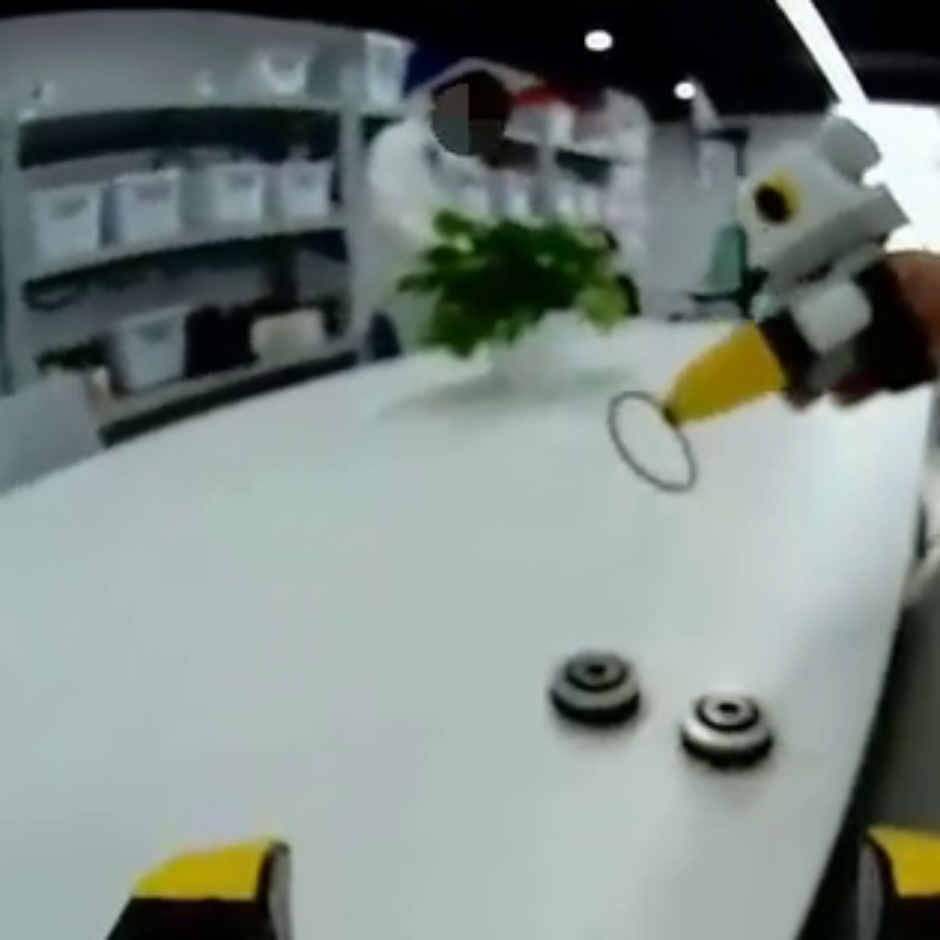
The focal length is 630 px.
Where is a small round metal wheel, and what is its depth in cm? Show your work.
Location: (595, 684)
Edges: (550, 689), (640, 689)
Span in the image = 640 - 550 = 90 px
True span ≈ 4.1 cm
Depth = focal length × true span / span in the image = 630 × 4.1 / 90 = 28.7 cm
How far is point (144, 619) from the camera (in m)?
0.39
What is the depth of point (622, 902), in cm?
20.2
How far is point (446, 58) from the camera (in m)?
2.78
